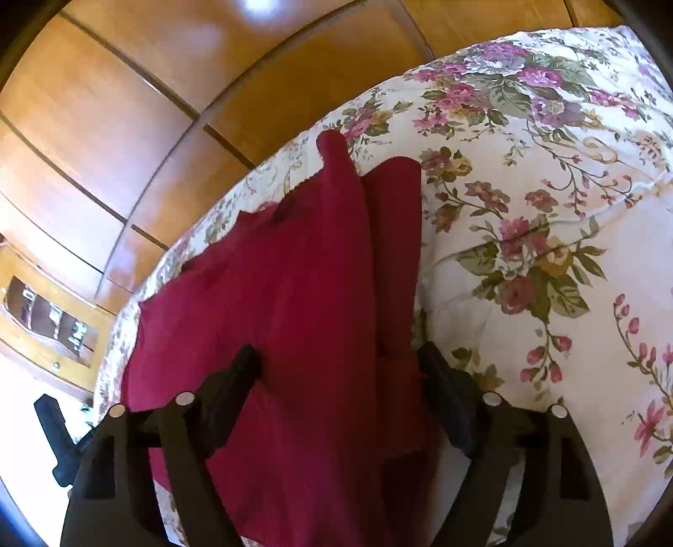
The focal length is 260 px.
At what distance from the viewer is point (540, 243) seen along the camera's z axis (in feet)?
0.301

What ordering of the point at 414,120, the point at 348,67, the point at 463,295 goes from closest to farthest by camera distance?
the point at 463,295, the point at 414,120, the point at 348,67

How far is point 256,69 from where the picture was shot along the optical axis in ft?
0.978

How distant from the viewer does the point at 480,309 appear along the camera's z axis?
0.099 m

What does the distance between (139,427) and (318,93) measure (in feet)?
1.528

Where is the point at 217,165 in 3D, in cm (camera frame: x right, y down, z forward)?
(-24.1, -23.6, 44.8)

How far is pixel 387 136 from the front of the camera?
202 millimetres

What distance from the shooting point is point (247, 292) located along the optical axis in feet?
0.517

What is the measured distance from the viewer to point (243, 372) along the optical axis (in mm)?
98

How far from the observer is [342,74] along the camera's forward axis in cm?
31.9

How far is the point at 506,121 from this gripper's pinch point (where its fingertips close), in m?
0.205

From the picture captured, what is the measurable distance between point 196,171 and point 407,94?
1.433ft

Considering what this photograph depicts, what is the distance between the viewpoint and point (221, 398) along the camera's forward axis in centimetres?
7.5

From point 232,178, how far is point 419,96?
1.329ft

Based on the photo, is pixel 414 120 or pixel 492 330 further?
pixel 414 120

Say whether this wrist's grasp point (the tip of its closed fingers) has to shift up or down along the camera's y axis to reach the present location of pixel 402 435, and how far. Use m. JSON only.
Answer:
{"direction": "down", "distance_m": 0.020}

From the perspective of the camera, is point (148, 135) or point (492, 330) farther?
point (148, 135)

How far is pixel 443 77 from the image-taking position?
205mm

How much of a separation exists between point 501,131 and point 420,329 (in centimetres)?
15.8

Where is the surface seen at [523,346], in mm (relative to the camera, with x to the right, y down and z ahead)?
(74, 25, 80)

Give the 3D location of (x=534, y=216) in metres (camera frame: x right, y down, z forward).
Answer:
(0.100, -0.033, 0.099)

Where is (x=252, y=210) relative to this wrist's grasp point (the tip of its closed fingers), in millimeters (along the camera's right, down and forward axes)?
(-99, -120, 153)

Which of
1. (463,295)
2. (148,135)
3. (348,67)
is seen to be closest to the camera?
(463,295)

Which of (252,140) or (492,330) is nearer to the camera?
(492,330)

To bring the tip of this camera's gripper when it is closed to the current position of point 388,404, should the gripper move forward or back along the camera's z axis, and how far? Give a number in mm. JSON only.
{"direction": "back", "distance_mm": 44}

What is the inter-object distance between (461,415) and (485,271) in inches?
2.66

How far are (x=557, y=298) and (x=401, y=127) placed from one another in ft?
0.631
